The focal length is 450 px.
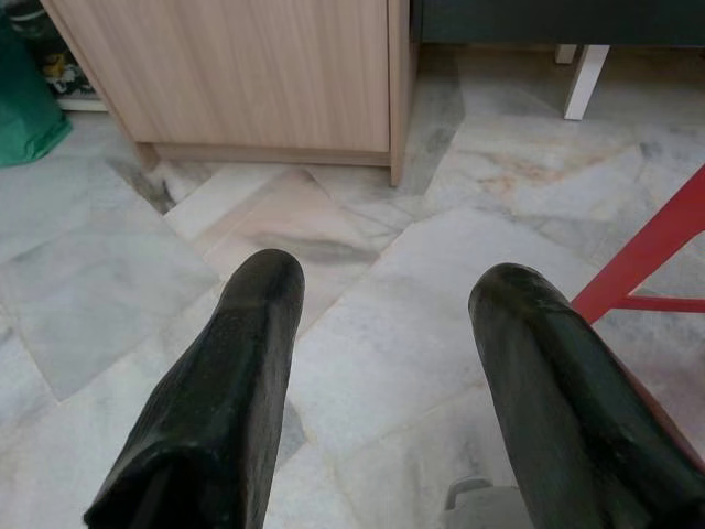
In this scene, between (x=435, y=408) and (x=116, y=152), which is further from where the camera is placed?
(x=116, y=152)

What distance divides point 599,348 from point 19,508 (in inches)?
31.28

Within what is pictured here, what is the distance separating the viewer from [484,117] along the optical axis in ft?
3.335

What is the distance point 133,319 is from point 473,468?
0.596 meters

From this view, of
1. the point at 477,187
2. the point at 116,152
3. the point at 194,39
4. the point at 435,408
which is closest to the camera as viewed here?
the point at 435,408

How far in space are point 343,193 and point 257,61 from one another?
0.965 ft

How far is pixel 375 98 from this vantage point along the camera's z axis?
2.437ft

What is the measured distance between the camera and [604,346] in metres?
0.068

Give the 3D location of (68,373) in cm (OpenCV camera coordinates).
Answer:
(-47.0, 17.1, 71.5)

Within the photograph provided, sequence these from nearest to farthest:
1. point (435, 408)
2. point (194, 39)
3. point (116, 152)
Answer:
1. point (435, 408)
2. point (194, 39)
3. point (116, 152)

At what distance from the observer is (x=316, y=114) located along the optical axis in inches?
30.92

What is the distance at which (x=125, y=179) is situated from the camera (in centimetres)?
97.1

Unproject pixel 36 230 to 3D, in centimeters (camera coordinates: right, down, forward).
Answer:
(-65.9, -7.5, 90.1)

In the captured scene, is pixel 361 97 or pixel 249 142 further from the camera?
pixel 249 142

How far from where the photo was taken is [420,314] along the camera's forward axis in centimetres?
73.2

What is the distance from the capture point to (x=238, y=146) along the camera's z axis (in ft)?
2.870

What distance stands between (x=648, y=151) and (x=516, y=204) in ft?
1.078

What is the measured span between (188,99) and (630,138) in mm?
904

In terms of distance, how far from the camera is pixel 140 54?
743mm

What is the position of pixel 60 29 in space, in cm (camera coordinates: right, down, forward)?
(-49.6, -39.6, 73.0)

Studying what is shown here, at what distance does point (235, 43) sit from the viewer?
700 millimetres

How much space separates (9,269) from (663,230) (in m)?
1.050

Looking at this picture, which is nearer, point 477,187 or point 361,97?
point 361,97
